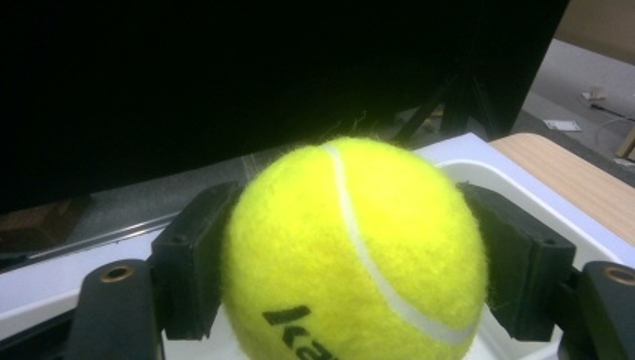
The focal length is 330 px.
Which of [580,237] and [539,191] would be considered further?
[539,191]

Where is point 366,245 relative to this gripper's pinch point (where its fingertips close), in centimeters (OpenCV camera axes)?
(0.1, 0.6, -5.0)

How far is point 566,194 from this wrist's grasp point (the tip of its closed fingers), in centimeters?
32.1

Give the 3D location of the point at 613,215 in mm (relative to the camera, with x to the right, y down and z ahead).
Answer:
(276, 33, 301)

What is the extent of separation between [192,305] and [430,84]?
4.042 feet

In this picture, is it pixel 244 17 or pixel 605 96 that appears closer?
pixel 244 17

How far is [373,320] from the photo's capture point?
63 mm

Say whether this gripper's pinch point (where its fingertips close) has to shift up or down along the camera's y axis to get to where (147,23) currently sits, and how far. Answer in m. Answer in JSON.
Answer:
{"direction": "up", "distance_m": 0.341}

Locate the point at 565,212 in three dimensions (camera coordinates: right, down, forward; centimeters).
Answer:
(21.4, 2.8, 27.8)

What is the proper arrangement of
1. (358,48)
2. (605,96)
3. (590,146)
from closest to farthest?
(358,48) < (590,146) < (605,96)

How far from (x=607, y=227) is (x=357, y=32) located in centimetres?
76.5

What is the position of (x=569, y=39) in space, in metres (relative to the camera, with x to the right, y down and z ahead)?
(1.087, -0.601, 1.389)

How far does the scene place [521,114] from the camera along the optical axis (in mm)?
1645

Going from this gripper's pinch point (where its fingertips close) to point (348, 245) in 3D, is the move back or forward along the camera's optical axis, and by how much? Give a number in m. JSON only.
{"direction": "back", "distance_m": 0.050}

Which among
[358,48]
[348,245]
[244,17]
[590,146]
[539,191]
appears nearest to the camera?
[348,245]

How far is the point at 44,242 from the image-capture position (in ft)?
3.463

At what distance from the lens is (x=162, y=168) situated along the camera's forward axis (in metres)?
1.044

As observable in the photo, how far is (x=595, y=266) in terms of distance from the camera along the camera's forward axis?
0.063m

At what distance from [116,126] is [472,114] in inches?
50.07

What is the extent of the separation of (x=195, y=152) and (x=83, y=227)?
51.7 centimetres

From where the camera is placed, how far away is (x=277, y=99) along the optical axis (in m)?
0.976

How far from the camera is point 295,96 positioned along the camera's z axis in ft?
3.263

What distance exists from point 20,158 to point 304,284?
1126 mm

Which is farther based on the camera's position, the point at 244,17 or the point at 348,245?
the point at 244,17

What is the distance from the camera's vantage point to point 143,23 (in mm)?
688

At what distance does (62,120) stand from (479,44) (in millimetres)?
1302

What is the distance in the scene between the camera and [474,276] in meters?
0.070
